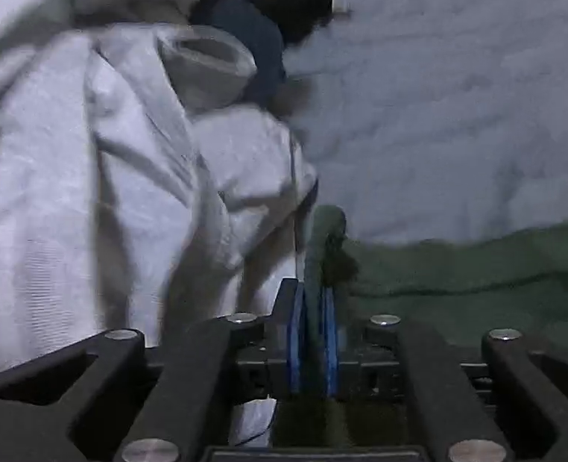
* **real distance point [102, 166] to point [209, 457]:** 5.4 in
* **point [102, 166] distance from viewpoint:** 7.2 in
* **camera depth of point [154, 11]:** 9.6 in
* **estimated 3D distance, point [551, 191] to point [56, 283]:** 9.6 in
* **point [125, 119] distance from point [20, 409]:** 5.7 in
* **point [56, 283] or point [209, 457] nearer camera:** point [209, 457]
